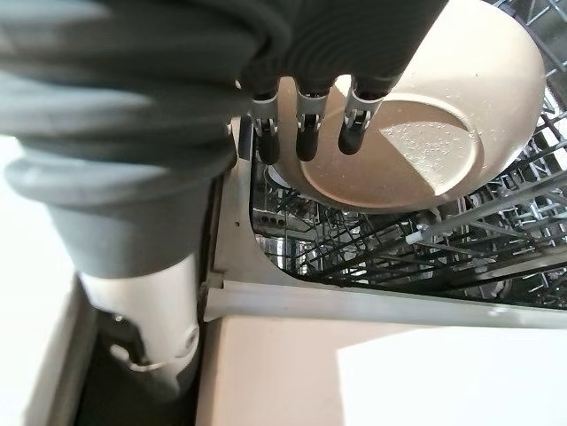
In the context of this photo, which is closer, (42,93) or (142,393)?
(42,93)

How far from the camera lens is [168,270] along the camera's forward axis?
6.7 cm

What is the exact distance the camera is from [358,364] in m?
0.096

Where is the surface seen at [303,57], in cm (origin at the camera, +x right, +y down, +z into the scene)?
(0.8, -4.2, 7.0)

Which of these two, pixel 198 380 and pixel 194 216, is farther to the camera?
pixel 198 380

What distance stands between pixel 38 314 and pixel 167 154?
52 mm

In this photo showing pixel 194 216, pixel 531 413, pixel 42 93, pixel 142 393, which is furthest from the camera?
pixel 531 413

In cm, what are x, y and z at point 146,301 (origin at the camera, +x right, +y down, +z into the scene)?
(-3.0, 1.8, 6.8)

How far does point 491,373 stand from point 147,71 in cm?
16.5

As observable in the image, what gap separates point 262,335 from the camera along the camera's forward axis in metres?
0.086

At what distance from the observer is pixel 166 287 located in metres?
0.069

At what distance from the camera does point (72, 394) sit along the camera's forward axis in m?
0.081

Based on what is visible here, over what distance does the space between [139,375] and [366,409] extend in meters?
0.072

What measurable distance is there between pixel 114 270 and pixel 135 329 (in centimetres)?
2.0

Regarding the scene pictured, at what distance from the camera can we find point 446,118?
0.665 ft

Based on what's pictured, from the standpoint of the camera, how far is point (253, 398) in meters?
0.080

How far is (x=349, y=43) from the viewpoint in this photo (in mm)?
66
